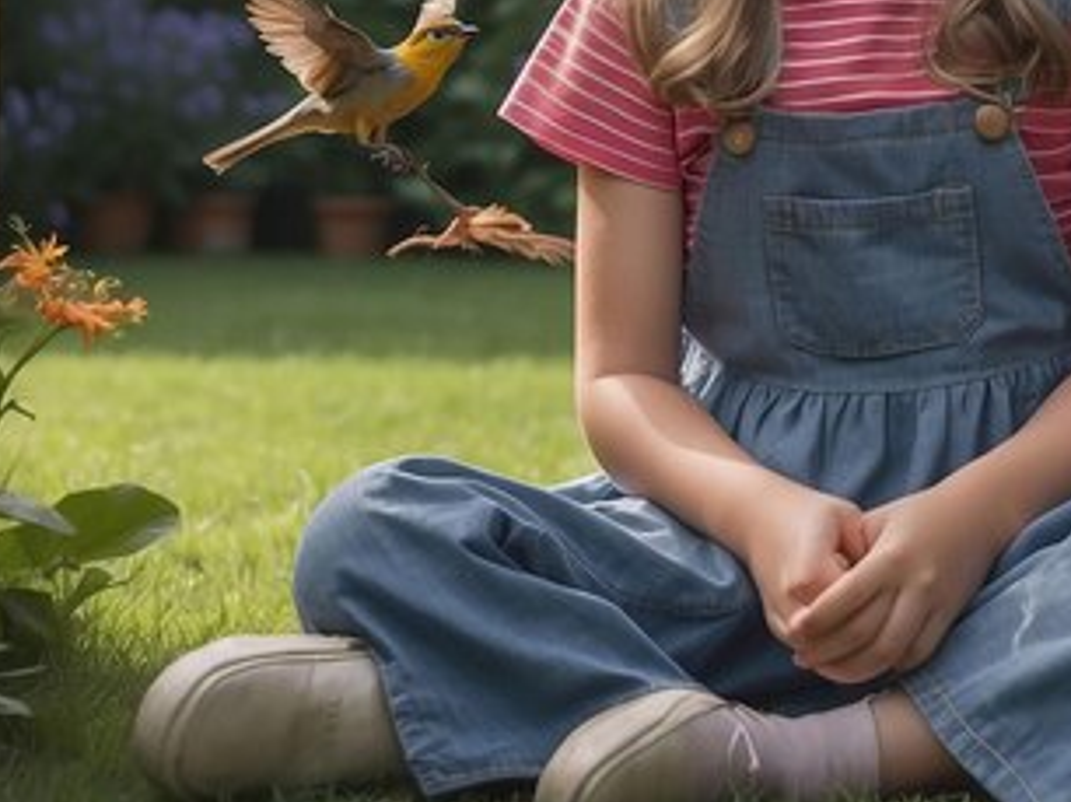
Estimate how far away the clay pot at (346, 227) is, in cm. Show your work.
Opposite edges: (313, 227), (389, 227)
Actual size ≈ 19.8 cm
Size in pixels = 389 - 313 = 76 px
Focal length ≈ 3140 px
Depth = focal length × actual size / size in pixels = 3140 × 19.8 / 76 = 818.1 cm
